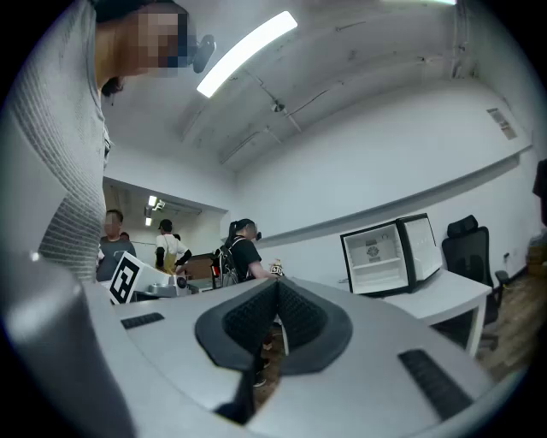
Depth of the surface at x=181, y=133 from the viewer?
about 180.0 centimeters

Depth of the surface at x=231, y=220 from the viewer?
about 231.6 centimeters

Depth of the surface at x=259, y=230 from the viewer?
about 208.1 centimeters

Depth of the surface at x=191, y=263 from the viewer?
about 337.4 centimeters

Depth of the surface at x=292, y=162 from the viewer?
about 195.8 centimeters

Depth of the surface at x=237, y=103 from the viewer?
about 154.6 centimeters

